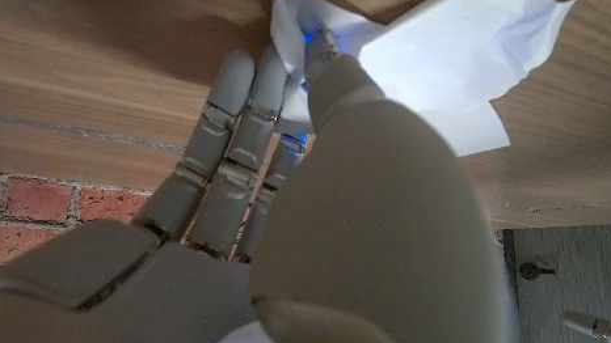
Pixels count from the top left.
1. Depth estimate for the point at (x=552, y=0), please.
Looks like 10.8 cm.
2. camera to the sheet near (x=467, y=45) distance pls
It's roughly 12.8 cm from the lens.
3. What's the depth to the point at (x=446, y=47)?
The camera is 13.0 cm from the point at (x=446, y=47).
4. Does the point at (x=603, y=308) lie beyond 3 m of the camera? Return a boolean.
false
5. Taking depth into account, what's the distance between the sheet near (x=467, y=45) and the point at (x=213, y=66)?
approx 11.1 cm
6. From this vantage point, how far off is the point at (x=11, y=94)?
Roughly 17.7 cm from the viewpoint.
